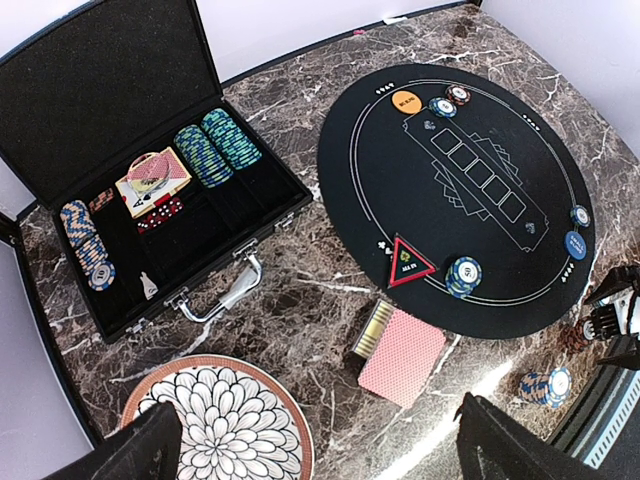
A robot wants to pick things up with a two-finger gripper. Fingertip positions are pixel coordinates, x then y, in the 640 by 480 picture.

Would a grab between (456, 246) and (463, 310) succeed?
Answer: Yes

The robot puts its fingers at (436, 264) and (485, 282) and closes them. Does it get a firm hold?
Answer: Yes

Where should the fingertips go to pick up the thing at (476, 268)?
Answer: [[448, 256], [474, 300]]

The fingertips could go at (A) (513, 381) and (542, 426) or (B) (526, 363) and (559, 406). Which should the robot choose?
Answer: B

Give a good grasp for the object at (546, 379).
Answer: [[541, 415], [544, 360]]

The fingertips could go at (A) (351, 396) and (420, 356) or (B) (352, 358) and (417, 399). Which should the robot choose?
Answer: B

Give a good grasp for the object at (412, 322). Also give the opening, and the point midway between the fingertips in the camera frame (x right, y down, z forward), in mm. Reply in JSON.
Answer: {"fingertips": [[351, 359], [421, 392]], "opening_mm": 90, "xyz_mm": [83, 148, 350]}

